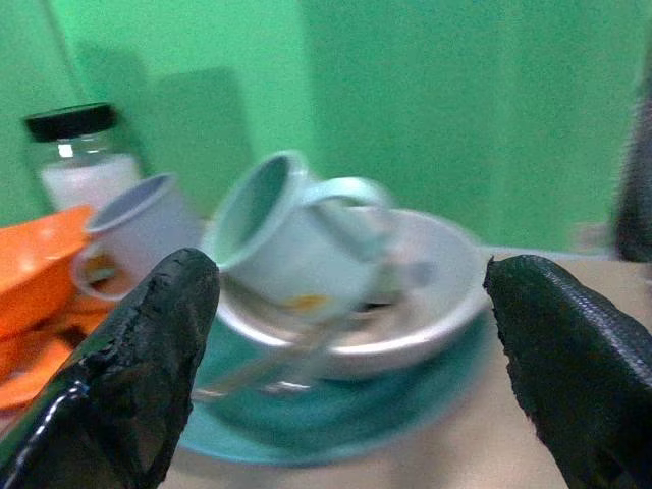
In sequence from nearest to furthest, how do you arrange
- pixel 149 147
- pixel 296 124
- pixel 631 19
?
pixel 631 19
pixel 296 124
pixel 149 147

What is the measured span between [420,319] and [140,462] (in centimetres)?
19.7

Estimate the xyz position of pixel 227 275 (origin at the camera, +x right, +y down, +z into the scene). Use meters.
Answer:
(-0.050, 0.017, 0.213)

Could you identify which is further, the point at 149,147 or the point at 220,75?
the point at 149,147

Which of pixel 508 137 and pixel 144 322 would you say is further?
pixel 508 137

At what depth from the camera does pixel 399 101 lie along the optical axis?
345 mm

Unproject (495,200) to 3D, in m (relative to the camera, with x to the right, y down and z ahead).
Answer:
(0.141, -0.034, 0.341)

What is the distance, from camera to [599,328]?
0.066 meters

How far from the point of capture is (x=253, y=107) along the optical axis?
16.64 inches

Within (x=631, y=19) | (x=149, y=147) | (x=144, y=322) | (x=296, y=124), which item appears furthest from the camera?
(x=149, y=147)

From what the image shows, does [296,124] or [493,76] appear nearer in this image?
[493,76]

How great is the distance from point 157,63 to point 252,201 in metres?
0.297

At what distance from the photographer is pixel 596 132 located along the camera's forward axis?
0.284 m

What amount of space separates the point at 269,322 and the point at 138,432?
14.8cm

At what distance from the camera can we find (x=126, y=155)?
19.32 inches

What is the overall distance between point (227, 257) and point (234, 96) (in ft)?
0.810

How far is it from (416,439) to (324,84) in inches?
11.70

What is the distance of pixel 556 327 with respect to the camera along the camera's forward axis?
7.3 cm

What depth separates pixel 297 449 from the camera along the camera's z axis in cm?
17.8

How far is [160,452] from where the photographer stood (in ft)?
0.229

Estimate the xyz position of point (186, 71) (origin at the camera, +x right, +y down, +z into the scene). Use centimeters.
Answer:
(-15.0, -18.4, 44.6)

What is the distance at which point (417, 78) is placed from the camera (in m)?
0.330

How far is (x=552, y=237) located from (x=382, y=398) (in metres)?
0.219
